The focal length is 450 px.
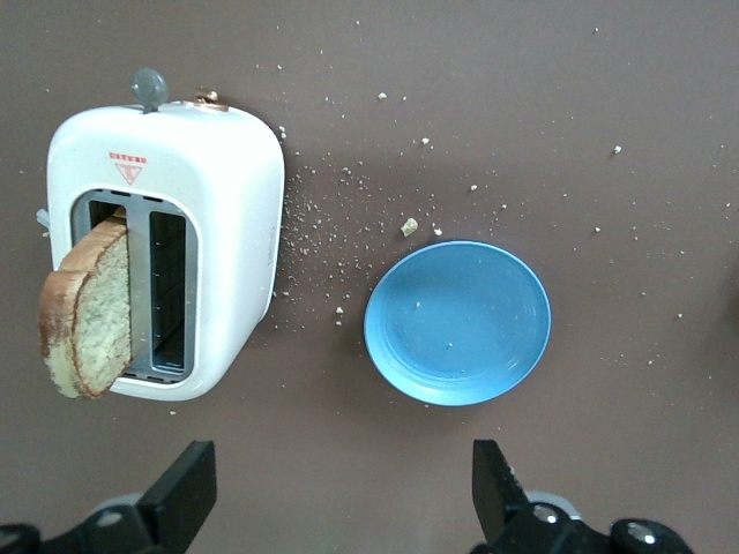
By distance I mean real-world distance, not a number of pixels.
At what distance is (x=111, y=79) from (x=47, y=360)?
0.948 feet

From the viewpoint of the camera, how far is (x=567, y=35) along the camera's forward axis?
1.286 feet

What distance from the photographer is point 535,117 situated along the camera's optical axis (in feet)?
1.370

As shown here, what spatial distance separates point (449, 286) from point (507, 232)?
0.268 feet

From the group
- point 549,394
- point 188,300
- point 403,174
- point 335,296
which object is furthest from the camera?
point 549,394

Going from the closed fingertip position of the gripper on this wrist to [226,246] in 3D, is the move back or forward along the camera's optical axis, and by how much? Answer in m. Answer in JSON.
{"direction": "forward", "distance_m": 0.150}

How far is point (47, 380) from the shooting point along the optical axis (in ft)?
1.804

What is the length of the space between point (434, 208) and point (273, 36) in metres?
0.218

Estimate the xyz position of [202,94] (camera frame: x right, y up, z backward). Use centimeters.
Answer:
(-14.5, 15.9, -37.7)

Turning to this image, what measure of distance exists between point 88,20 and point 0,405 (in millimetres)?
479

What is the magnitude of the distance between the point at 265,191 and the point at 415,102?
6.48 inches

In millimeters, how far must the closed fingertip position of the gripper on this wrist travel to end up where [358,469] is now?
462

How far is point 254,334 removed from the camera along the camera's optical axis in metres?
0.515

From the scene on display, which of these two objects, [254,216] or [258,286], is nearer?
[254,216]

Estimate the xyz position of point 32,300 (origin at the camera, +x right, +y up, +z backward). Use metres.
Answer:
(-0.390, -0.021, -0.508)

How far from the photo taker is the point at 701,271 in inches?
18.48

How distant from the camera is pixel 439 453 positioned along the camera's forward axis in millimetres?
572

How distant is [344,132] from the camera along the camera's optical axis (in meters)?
0.429

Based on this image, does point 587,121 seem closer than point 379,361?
Yes

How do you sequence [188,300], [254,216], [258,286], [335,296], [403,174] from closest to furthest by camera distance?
[188,300]
[254,216]
[258,286]
[403,174]
[335,296]

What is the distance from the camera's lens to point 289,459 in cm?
58.5

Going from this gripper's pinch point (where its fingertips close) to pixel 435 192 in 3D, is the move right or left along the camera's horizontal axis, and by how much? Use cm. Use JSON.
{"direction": "right", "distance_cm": 7.3}

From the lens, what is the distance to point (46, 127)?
434mm

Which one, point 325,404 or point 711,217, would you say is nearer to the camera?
point 711,217

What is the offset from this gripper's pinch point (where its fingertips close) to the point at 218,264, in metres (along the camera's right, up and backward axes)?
(-0.098, 0.074, -0.150)

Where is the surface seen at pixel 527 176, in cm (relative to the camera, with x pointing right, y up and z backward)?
(15.1, 10.4, -43.8)

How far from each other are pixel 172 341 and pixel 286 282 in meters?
0.144
